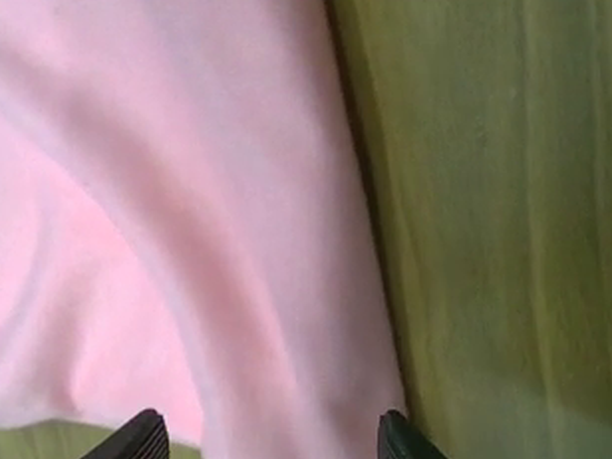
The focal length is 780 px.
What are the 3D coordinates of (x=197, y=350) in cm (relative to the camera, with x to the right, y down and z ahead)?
(-2.5, 2.8, 18.0)

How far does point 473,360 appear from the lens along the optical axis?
15.7 cm

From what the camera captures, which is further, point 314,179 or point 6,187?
point 6,187

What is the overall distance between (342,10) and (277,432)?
0.091 meters

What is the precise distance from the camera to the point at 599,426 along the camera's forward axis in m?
0.141

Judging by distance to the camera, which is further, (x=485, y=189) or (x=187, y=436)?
(x=187, y=436)

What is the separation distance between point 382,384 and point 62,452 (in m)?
0.182

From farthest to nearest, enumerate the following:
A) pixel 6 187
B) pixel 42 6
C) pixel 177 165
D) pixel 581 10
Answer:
pixel 6 187 > pixel 42 6 > pixel 177 165 > pixel 581 10

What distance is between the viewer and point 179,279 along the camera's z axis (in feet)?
0.595

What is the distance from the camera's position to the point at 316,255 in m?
0.163

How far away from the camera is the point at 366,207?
163 mm

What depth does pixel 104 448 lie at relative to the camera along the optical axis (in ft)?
0.375

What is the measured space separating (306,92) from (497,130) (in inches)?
1.55

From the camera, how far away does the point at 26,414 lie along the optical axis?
0.267 metres

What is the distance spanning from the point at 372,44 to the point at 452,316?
56 millimetres

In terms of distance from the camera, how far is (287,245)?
166 mm

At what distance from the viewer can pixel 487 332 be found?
0.153 meters

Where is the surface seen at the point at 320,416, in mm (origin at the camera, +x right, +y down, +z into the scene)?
(3, 41, 167)

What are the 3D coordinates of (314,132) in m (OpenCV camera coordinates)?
(0.002, -0.019, 0.159)

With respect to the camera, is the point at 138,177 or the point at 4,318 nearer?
the point at 138,177

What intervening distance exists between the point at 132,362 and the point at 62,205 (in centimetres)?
5.0

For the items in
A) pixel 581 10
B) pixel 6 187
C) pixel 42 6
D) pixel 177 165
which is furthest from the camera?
pixel 6 187

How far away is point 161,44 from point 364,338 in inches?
3.12
